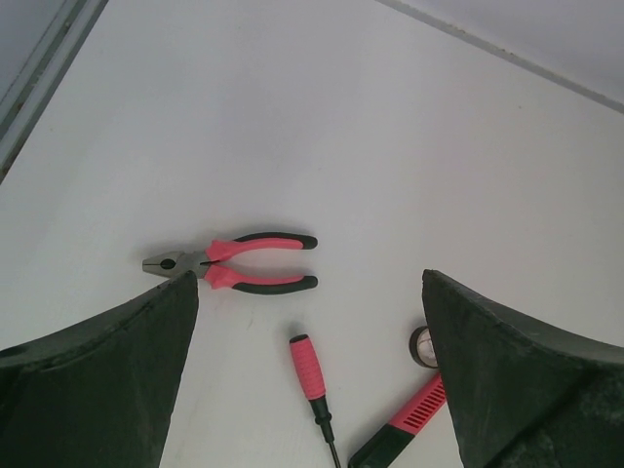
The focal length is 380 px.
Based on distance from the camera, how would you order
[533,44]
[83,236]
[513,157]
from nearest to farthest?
[83,236], [513,157], [533,44]

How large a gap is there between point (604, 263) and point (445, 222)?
0.233 meters

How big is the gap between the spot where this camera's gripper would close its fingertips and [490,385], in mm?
75

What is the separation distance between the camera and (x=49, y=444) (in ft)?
0.225

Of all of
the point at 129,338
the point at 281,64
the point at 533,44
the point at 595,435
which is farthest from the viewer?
the point at 533,44

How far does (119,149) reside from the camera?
1.202 ft

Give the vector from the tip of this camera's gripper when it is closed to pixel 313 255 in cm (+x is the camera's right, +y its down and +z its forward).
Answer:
(0.1, 0.3, 23.9)

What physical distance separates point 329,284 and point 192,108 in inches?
9.13

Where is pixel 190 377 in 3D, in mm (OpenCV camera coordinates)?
(-109, 125, 330)

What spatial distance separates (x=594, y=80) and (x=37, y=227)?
2.437 ft

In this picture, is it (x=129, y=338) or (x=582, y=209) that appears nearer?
(x=129, y=338)

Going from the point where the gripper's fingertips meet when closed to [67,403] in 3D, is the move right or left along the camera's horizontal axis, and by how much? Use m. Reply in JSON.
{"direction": "left", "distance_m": 0.045}

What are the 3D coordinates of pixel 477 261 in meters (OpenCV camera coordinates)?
(0.187, 0.031, 0.436)

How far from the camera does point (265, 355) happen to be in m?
0.351

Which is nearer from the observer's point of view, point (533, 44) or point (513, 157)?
point (513, 157)

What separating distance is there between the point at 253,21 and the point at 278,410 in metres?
0.427

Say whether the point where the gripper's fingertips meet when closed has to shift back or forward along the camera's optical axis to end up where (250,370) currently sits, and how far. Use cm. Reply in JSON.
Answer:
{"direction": "forward", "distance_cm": 19.5}

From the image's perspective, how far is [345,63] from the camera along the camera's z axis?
0.464m

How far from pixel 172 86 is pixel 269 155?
0.126m

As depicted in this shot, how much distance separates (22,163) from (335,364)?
0.344 meters

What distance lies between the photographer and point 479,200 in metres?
0.460

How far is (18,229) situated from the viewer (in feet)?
1.071

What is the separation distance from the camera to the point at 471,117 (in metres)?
0.492

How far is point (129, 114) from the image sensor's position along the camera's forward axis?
0.378 meters

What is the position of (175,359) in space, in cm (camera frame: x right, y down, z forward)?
(-4.6, 4.1, 12.4)

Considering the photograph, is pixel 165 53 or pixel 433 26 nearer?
pixel 165 53

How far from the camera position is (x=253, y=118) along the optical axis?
412 mm
